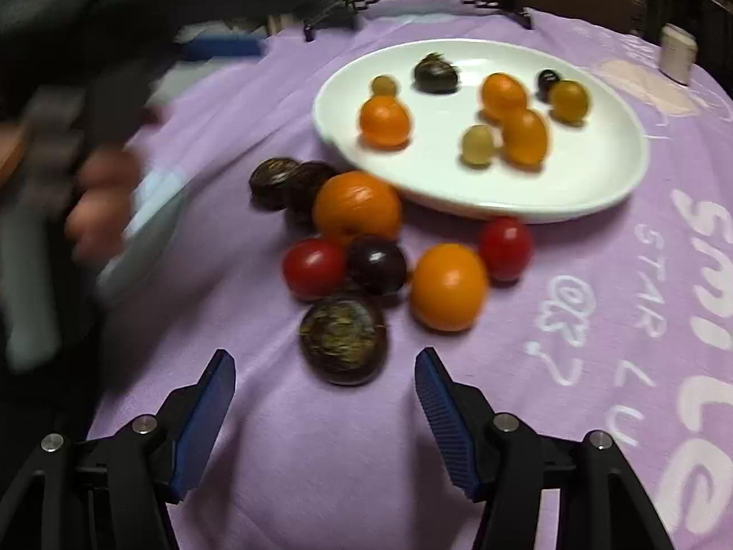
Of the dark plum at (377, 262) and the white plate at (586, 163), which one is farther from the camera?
white plate
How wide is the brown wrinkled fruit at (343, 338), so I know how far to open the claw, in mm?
37
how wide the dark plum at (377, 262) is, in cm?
2.7
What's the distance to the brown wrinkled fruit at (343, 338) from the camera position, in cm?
13.7
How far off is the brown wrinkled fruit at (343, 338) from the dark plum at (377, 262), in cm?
3.5
